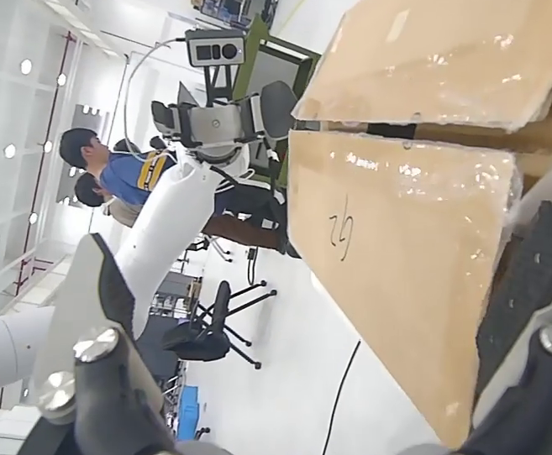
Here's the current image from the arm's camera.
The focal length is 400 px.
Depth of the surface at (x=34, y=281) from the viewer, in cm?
roughly 611.8 centimetres
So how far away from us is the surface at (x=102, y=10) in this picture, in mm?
roughly 5774 millimetres
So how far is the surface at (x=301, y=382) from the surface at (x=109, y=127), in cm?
roughly 530.0 centimetres
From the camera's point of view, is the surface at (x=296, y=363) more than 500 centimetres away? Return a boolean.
false
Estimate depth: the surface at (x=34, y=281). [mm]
roughly 6120 millimetres
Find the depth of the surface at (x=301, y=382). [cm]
roughly 233.0 centimetres
